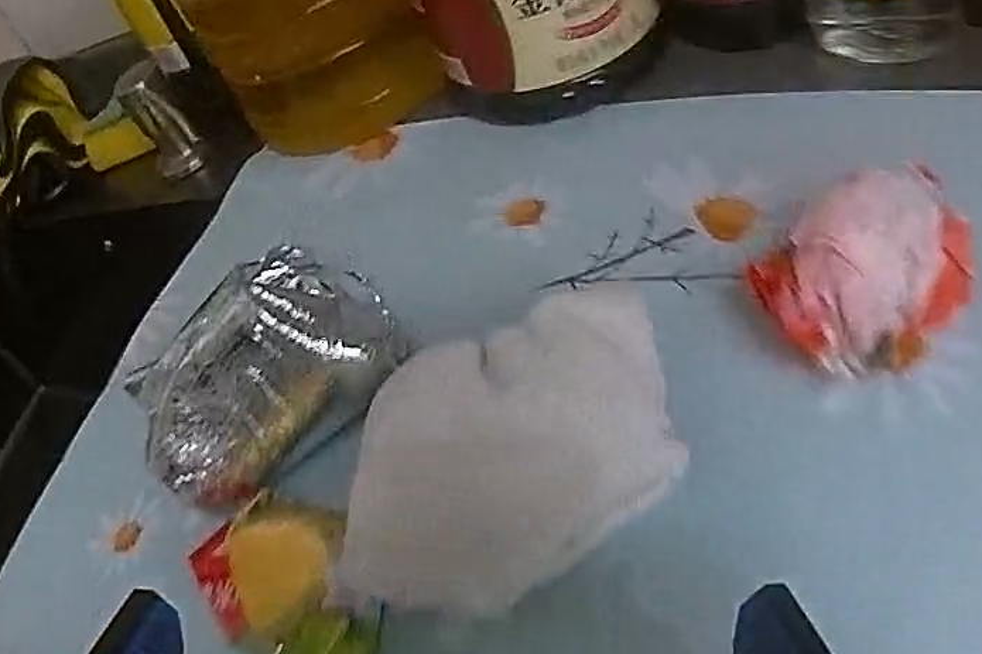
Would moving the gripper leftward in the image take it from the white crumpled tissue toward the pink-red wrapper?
no

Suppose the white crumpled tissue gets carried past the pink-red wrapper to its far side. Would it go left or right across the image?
right

